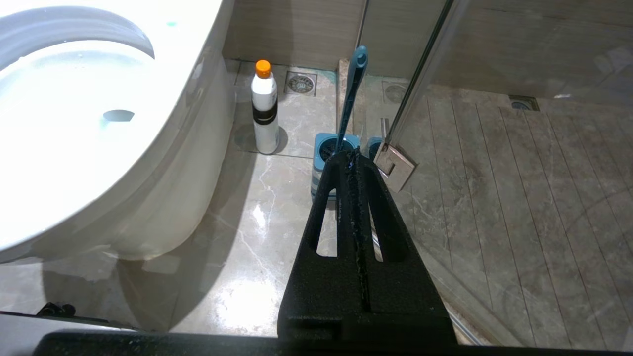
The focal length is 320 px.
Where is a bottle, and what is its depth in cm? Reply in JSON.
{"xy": [264, 109], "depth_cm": 76.1}
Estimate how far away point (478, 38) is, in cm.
34.3
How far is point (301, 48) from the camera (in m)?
1.024
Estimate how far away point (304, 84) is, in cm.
107.1
